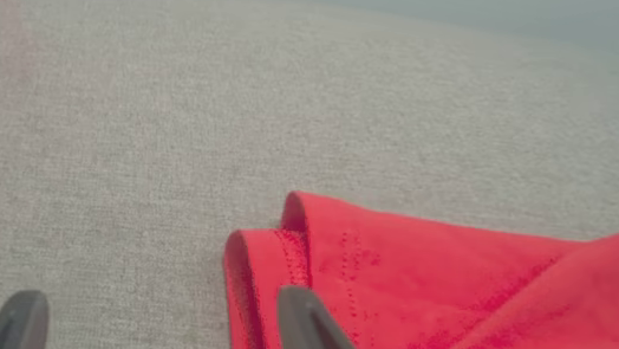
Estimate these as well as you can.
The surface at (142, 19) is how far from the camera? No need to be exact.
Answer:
Around 34 centimeters.
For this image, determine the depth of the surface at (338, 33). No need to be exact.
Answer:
Around 39 centimeters.
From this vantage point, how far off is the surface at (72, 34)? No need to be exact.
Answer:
Around 30 centimeters.
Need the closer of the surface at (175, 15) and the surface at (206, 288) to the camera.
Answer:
The surface at (206, 288).
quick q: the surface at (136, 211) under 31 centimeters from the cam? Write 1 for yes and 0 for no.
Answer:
1
